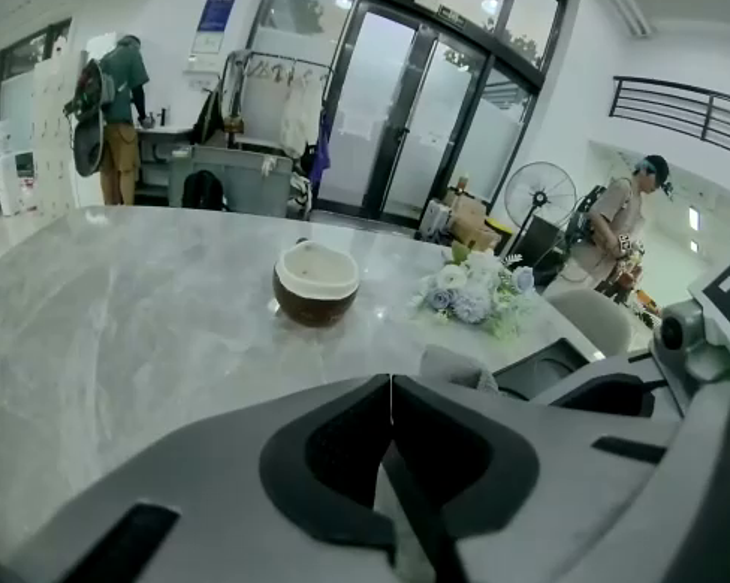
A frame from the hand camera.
If I'm looking through this camera, how far away is the point at <271, 147>?
(a) 197 centimeters
(b) 341 centimeters
-> (a)
Which is closest to the camera between the point at <261, 281> and the point at <202, 408>?
(a) the point at <261, 281>
(b) the point at <202, 408>
-> (b)
What's the extra depth of the point at <299, 148> beyond the point at <273, 257>?
(a) 305 centimeters
(b) 146 centimeters
-> (b)
Find the depth of the point at <382, 213>.
(a) 1249 centimeters
(b) 274 centimeters
(c) 753 centimeters
(d) 454 centimeters
-> (b)
